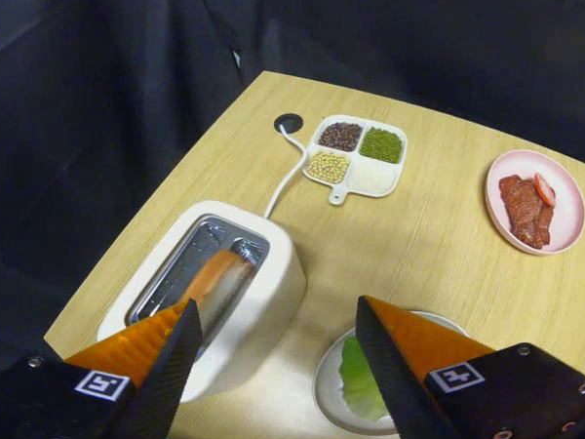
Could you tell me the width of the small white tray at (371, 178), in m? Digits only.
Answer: 0.16
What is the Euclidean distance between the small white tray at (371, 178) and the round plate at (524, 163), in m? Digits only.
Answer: 0.29
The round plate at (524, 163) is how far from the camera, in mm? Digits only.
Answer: 437
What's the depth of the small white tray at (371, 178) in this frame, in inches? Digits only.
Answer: 19
